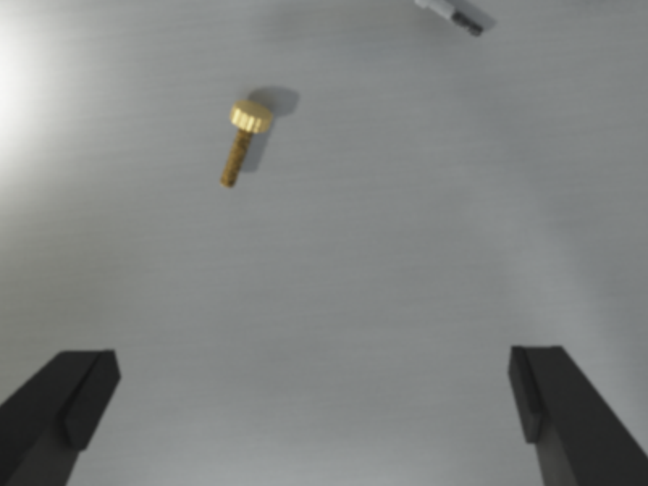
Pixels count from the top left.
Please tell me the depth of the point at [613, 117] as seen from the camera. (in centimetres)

19.0

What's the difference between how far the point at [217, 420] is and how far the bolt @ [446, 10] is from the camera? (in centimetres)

10.4

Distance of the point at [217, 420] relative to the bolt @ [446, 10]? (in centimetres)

19.0

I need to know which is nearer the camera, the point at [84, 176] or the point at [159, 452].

point at [84, 176]

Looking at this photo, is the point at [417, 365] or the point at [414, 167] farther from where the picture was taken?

point at [417, 365]

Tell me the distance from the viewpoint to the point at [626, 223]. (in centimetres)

21.0

